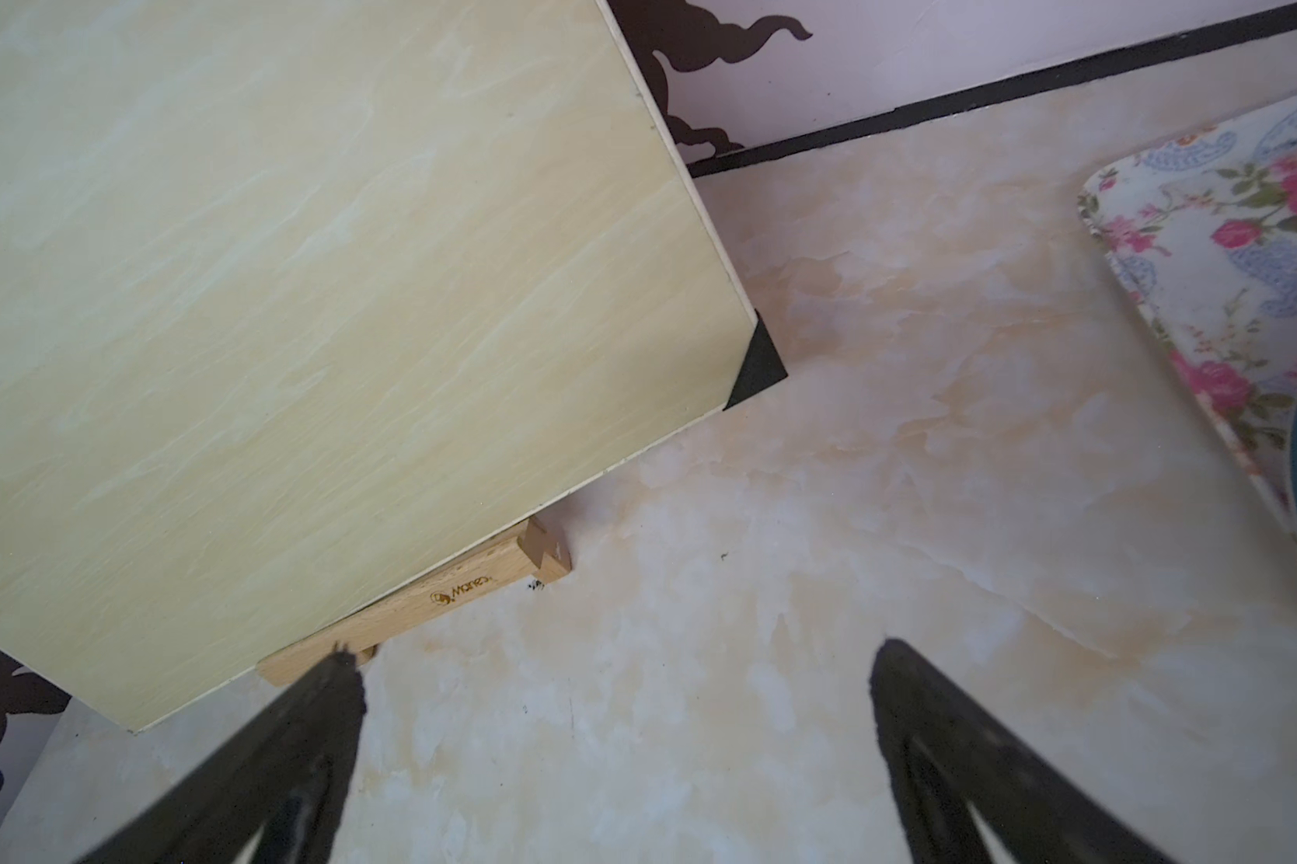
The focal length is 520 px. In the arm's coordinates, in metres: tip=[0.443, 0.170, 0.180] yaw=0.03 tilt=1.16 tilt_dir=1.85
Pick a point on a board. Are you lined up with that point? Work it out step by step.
Board: pixel (312, 276)
Going straight down, the gripper lands at: (815, 741)
Offset right in the picture ≈ -0.129 m
Offset up in the picture ≈ 0.138 m
Picture right, in the arm's axes = (cos(yaw), sin(yaw)) = (cos(0.03), sin(0.03)) = (1.000, 0.030)
Picture up, in the arm's axes = (-sin(yaw), cos(yaw)) = (-0.030, 1.000)
Move = offset right × picture right + offset up × picture up = -0.129 × (1.000, 0.030) + 0.138 × (-0.030, 1.000) = (-0.133, 0.134) m
New position = tip + move = (0.443, 0.170) + (-0.133, 0.134) = (0.310, 0.304) m
Distance to move = √((-0.133)² + 0.134²) = 0.189 m
Lined up (within 0.02 m)? 0.189 ≥ 0.02, so no
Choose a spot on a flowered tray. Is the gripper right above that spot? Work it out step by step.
Flowered tray: pixel (1234, 221)
Going straight down, the gripper lands at: (815, 741)
Offset right in the picture ≈ 0.207 m
Offset up in the picture ≈ 0.167 m
Picture right, in the arm's axes = (cos(yaw), sin(yaw)) = (cos(0.03), sin(0.03)) = (1.000, 0.030)
Picture up, in the arm's axes = (-sin(yaw), cos(yaw)) = (-0.030, 1.000)
Move = offset right × picture right + offset up × picture up = 0.207 × (1.000, 0.030) + 0.167 × (-0.030, 1.000) = (0.202, 0.173) m
New position = tip + move = (0.443, 0.170) + (0.202, 0.173) = (0.645, 0.343) m
Distance to move = √(0.202² + 0.173²) = 0.266 m
Lined up (within 0.02 m)? 0.266 ≥ 0.02, so no
